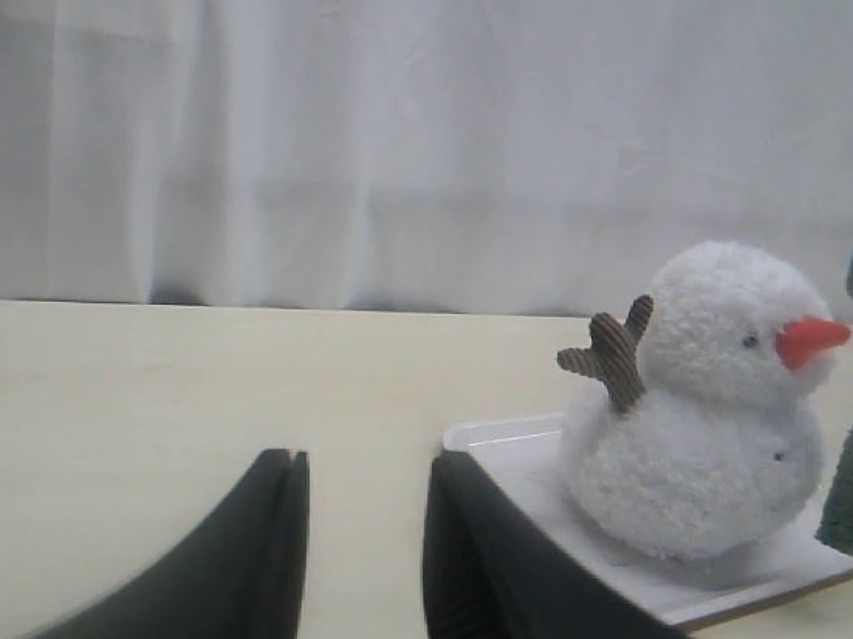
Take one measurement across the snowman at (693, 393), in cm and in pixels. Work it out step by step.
True size ≈ 17.6 cm
Edges: (660, 555), (724, 243)
Size in the image = √((724 - 660)² + (555 - 243)²) = 318 px
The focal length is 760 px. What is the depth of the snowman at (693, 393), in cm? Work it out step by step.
Distance from the camera = focal length · true size / size in the image = 760 · 17.6 / 318 = 42.1 cm
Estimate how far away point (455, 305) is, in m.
0.789
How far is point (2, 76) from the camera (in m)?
0.561
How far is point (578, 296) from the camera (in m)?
0.822
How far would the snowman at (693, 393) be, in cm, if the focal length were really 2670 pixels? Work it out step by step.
Distance from the camera = focal length · true size / size in the image = 2670 · 17.6 / 318 = 147.8 cm
